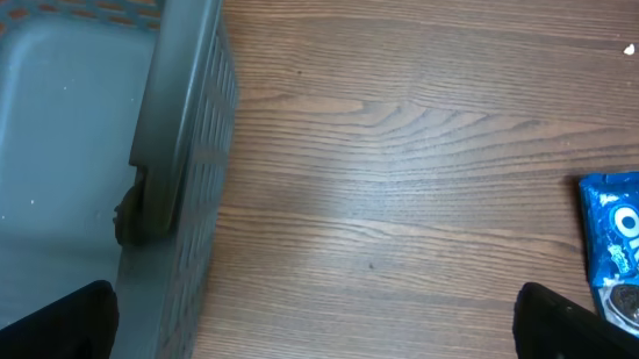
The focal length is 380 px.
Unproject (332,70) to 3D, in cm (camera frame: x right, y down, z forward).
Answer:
(1.4, -11.5, 39.6)

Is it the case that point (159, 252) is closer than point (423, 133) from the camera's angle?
Yes

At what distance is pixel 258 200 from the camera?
1.287 ft

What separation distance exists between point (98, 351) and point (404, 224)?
0.341 meters

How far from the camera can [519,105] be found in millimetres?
403

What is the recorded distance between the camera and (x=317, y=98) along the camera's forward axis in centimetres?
39.5

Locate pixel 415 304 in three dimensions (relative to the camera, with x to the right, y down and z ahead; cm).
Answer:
(10.0, 13.1, 39.9)

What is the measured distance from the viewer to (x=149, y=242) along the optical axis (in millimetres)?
153

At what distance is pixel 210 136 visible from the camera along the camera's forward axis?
26.4 cm

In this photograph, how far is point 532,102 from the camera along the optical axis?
40.4cm

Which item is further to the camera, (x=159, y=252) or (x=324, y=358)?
(x=324, y=358)

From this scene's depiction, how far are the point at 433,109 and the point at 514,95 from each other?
0.290ft

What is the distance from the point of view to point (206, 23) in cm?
15.1

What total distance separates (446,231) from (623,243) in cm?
16.8

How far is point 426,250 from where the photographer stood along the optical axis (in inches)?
15.71

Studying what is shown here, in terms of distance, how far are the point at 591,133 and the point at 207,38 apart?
1.389 feet

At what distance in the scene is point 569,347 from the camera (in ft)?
0.239

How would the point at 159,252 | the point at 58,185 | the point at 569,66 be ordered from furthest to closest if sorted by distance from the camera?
the point at 569,66, the point at 58,185, the point at 159,252

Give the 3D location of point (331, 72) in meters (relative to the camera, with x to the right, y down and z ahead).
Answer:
(0.013, -0.113, 0.396)

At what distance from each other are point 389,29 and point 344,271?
259 millimetres

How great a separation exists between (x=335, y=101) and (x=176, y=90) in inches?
10.28

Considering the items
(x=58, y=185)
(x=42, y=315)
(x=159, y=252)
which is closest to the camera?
(x=42, y=315)

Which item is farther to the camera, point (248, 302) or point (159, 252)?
point (248, 302)
